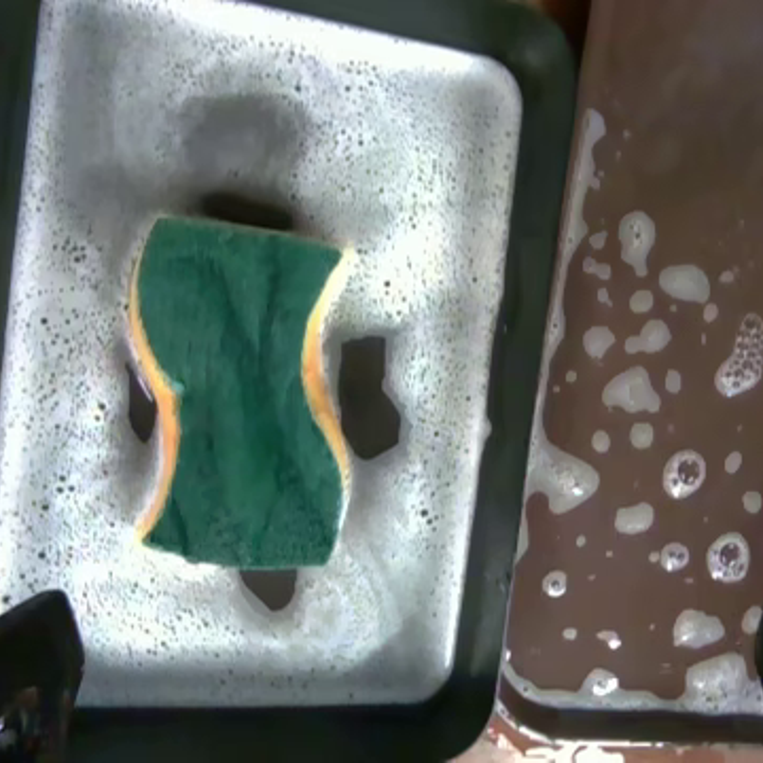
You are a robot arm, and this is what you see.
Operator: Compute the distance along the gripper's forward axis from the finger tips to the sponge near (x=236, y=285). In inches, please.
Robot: 5.7 in.
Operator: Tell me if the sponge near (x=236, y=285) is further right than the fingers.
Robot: No.
